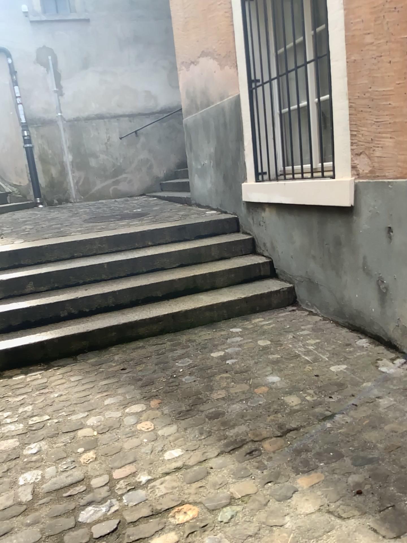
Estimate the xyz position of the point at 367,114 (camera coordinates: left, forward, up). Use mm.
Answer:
(-862, 2359, 792)

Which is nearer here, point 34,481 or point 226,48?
point 34,481

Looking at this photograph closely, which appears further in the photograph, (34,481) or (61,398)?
(61,398)

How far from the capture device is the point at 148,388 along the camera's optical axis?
7.68ft

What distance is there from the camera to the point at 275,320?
3.13m

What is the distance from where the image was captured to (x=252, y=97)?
3.71m

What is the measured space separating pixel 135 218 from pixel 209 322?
164 cm

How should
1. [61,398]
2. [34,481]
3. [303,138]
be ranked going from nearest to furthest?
[34,481] < [61,398] < [303,138]

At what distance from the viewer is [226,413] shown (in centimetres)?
202

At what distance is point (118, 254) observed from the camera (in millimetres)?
3674

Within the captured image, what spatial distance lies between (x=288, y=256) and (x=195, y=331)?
964 millimetres

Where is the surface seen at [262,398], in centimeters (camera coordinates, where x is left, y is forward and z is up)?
(-28, 211, -63)

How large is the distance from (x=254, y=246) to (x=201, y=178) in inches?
50.3

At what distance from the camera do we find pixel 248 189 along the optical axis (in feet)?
11.8

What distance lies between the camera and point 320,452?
1676 mm

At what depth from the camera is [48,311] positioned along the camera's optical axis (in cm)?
314

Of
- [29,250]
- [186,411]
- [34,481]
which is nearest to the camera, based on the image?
[34,481]

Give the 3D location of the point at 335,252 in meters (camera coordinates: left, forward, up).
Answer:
(-0.83, 2.83, 0.08)

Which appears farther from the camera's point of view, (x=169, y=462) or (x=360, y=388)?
(x=360, y=388)

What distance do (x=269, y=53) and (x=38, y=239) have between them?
244cm

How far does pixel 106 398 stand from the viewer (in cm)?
227

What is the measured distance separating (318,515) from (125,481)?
68 cm

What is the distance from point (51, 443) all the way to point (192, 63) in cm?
368
